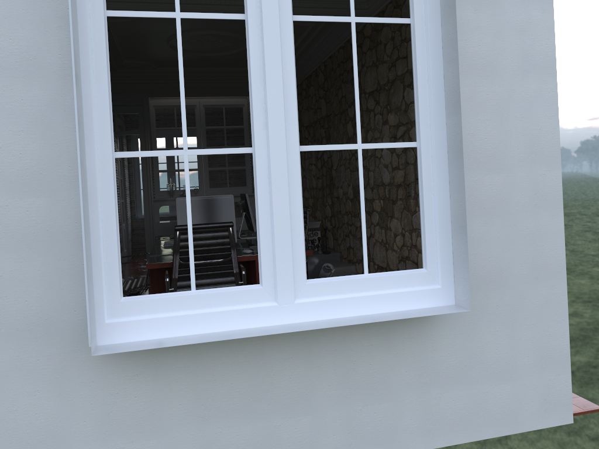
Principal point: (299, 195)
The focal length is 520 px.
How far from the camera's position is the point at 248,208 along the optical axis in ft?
17.8

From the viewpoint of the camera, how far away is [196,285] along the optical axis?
150 inches

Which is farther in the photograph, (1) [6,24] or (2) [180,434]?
(2) [180,434]

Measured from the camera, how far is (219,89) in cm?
764

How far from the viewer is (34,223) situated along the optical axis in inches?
79.8

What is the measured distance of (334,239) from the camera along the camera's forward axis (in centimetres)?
636

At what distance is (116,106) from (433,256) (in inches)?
241

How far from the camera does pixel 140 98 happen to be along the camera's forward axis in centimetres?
738

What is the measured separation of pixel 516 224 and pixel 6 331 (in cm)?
229

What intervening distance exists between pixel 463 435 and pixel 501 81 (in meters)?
1.70

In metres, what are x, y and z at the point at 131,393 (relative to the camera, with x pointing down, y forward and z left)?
(0.81, 2.11, 0.69)

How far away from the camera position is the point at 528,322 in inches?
100

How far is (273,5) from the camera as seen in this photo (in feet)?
6.93

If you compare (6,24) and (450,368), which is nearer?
(6,24)

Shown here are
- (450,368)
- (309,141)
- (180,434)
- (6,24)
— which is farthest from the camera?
(309,141)

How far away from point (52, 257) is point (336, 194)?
14.4ft

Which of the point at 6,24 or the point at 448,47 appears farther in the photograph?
the point at 448,47

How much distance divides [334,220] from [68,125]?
4.48 metres

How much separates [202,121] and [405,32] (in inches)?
174

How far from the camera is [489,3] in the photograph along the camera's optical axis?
8.18 ft

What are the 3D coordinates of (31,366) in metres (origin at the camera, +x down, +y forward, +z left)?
(0.67, 2.03, 1.05)

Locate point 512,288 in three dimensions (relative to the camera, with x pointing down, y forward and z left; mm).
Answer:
(453, 2522, -1036)

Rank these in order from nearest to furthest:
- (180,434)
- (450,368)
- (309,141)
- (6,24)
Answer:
1. (6,24)
2. (180,434)
3. (450,368)
4. (309,141)
